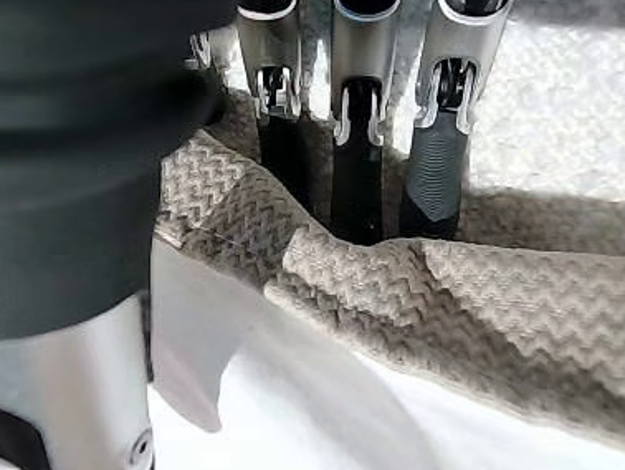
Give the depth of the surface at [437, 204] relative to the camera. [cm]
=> 13.4 centimeters
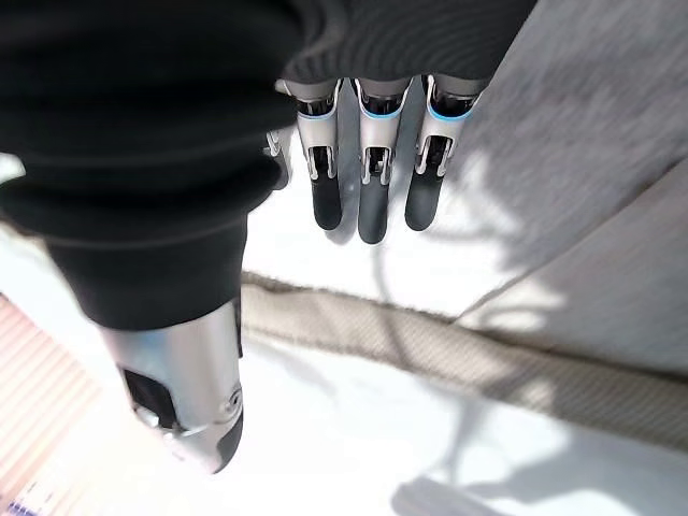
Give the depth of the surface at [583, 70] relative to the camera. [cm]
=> 11.8 centimeters
